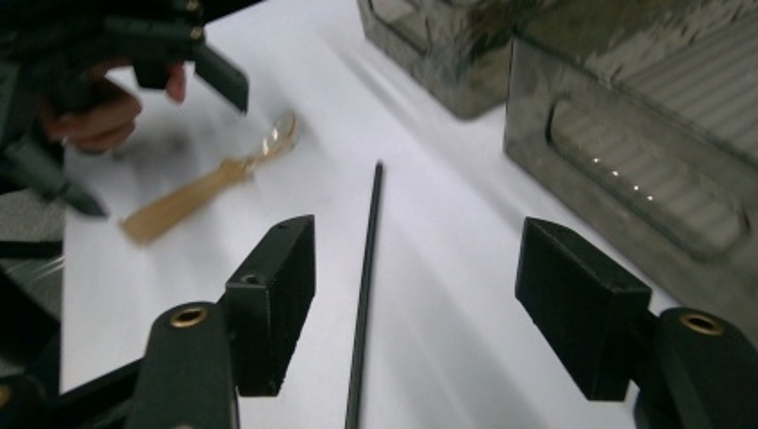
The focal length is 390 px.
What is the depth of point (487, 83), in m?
0.23
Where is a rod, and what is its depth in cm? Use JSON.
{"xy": [362, 320], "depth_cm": 18.4}
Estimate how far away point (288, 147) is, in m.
0.27
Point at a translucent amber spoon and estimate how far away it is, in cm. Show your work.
Pixel: (154, 218)
Endpoints: (129, 235), (296, 124)
Size in pixels = √((296 − 129)² + (235 − 124)²) = 201 px
Actual size ≈ 12.3 cm
Distance from the camera = focal length × actual size / size in pixels = 390 × 12.3 / 201 = 23.9 cm
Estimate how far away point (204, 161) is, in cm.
28.0
